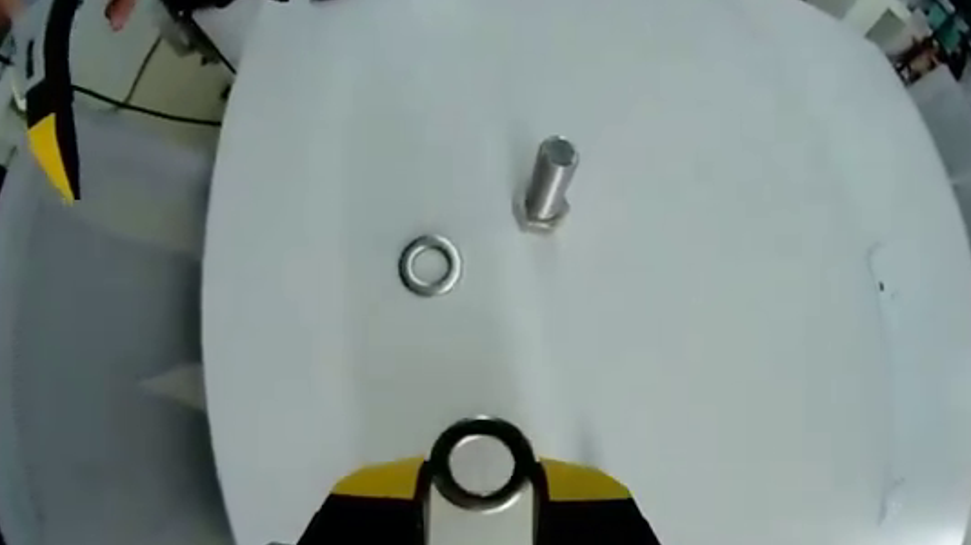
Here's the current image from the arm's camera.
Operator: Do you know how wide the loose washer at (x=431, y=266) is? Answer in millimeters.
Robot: About 35 mm, judging by the image.
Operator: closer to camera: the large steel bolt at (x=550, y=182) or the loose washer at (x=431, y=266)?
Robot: It's the large steel bolt.
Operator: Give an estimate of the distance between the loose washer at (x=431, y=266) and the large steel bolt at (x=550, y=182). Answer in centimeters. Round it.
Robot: I'd say 8 cm.
